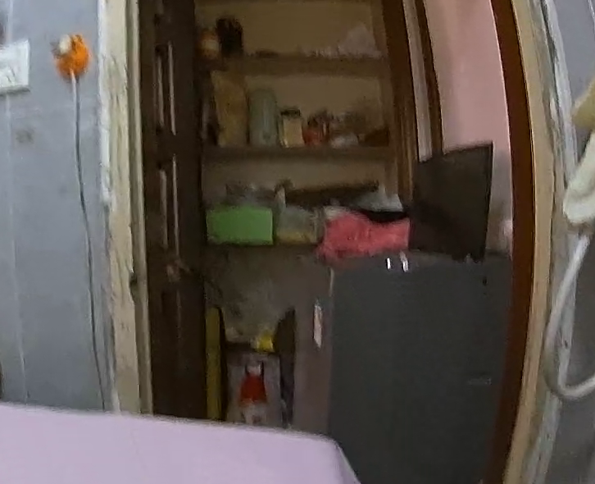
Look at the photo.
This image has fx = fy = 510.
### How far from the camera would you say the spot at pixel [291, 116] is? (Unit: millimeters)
2028 mm

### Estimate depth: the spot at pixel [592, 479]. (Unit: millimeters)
710 mm

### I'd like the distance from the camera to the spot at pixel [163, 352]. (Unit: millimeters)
968 mm

